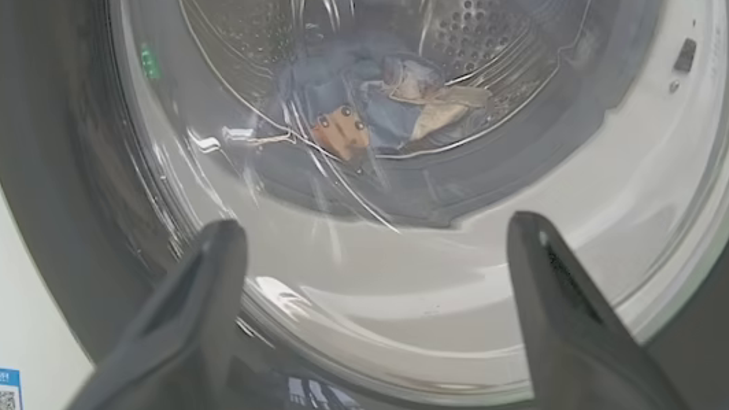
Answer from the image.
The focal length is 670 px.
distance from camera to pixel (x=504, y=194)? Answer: 0.44 metres
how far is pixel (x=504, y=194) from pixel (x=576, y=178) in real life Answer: 0.05 metres
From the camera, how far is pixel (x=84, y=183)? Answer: 0.38 metres
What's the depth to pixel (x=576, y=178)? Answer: 0.42 metres
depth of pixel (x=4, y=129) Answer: 0.37 metres
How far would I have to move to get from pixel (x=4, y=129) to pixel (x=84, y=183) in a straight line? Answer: 0.05 metres
